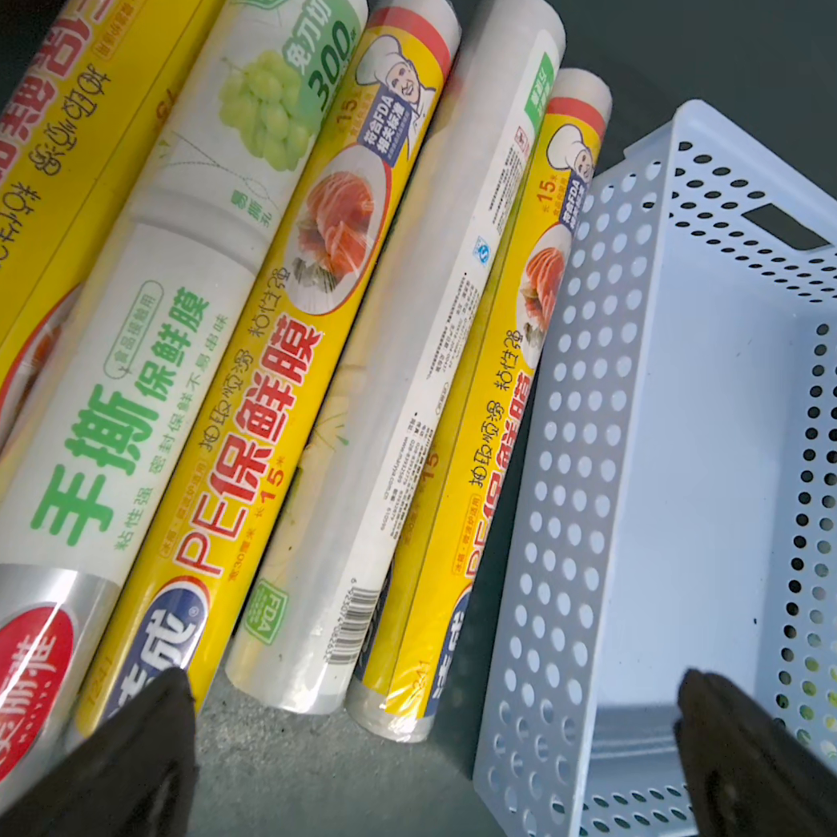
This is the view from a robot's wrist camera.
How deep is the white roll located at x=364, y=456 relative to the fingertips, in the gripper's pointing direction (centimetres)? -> 11.7 cm.
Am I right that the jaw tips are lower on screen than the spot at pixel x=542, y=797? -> No.
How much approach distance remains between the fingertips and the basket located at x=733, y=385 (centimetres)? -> 28.2 cm.
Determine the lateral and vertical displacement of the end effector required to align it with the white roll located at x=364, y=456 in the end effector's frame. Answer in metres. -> Left: 0.031 m / down: 0.026 m.
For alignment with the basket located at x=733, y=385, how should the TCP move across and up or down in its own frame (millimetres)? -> Right: 204 mm / down: 76 mm.
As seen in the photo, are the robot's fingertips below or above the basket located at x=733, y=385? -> Below.
